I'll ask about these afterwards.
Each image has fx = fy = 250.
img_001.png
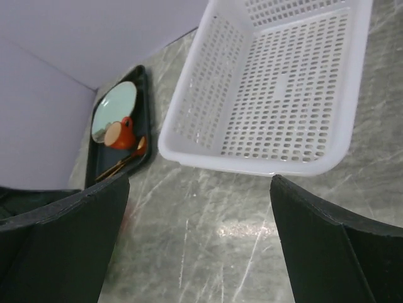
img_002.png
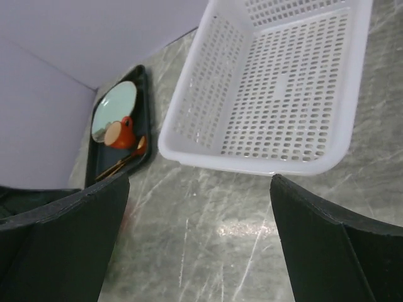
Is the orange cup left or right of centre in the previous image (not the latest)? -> Left
